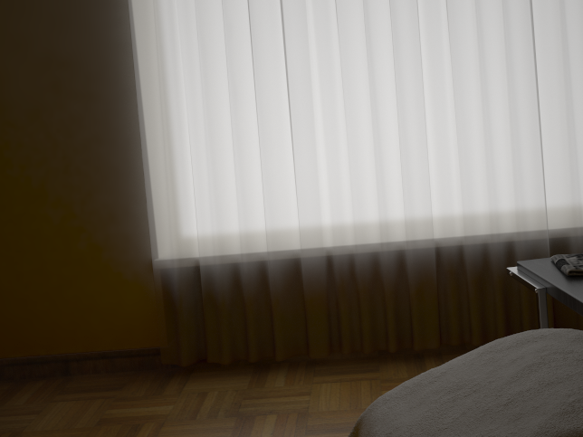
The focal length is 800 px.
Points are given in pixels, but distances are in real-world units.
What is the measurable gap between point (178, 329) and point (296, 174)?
810 millimetres

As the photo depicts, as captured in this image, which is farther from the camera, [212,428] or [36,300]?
[36,300]

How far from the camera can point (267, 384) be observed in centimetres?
322

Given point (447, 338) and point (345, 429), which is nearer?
point (345, 429)

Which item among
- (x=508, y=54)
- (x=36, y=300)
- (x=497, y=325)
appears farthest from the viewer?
(x=36, y=300)

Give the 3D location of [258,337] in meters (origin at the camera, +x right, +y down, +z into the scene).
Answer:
(-0.13, 0.49, 3.37)

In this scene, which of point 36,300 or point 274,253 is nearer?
point 274,253

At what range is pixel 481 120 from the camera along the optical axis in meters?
3.16

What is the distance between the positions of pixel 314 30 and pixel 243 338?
131 centimetres

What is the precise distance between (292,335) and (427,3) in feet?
4.80

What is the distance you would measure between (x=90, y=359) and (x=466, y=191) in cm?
175

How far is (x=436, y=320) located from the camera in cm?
329

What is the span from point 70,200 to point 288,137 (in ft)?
3.20

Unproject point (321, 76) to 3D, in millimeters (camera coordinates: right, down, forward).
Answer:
(122, -570, 3172)

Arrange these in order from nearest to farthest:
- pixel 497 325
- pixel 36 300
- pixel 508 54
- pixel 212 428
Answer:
pixel 212 428 → pixel 508 54 → pixel 497 325 → pixel 36 300

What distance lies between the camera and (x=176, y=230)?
3304mm

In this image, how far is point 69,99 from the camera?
3.36 meters

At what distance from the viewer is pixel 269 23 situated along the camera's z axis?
3.16m

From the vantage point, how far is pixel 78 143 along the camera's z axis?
3390 millimetres

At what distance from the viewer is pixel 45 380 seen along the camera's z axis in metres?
3.54

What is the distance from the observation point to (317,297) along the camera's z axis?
3.31 meters

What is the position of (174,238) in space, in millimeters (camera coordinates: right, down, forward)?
(-477, 78, 3307)

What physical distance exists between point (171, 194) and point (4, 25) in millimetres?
1005
